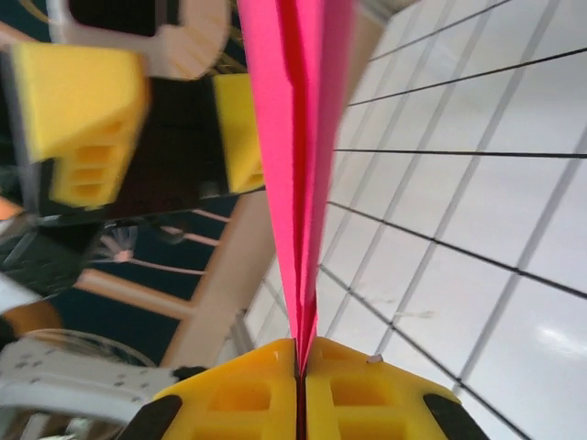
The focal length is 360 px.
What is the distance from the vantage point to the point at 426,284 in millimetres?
364

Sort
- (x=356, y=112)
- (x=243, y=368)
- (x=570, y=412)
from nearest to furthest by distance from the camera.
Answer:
(x=243, y=368), (x=570, y=412), (x=356, y=112)

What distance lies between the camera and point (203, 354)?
0.82 meters

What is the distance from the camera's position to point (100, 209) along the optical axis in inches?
5.92

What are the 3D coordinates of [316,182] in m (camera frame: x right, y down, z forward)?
(0.004, -0.007, 0.061)

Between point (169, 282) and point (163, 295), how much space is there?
3.0 centimetres

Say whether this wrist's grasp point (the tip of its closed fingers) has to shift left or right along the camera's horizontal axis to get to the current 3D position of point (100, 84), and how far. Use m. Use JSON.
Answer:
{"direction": "left", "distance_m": 0.056}

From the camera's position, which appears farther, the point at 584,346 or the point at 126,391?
the point at 126,391

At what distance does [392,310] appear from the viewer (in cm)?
39.2

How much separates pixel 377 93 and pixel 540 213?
0.43 metres

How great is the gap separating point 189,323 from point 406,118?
0.60 m

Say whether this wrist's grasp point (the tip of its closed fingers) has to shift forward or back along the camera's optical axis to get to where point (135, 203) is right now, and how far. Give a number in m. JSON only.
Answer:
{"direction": "forward", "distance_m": 0.079}

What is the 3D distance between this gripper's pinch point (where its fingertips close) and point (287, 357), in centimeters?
1.7

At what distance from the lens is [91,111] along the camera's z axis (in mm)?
100

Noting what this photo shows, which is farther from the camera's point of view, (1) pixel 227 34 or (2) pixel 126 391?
(1) pixel 227 34

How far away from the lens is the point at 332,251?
1.836 feet

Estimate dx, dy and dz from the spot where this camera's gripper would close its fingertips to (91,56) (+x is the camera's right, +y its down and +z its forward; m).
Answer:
(-0.058, -0.081, 0.006)

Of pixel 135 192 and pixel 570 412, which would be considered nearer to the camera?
pixel 135 192

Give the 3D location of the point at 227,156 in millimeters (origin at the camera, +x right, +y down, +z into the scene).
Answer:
(-33, -33, 179)

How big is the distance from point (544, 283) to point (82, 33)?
0.32 meters

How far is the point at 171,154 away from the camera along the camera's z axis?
0.597ft

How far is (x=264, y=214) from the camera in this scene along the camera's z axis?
785 mm

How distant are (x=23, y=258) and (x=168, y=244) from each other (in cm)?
49.8

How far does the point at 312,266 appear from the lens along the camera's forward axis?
0.07 m

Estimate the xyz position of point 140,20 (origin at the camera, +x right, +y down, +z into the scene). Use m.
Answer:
(-0.074, -0.099, 0.175)

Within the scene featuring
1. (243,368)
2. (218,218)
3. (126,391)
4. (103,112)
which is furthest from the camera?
(218,218)

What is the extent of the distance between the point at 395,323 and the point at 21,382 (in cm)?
39.7
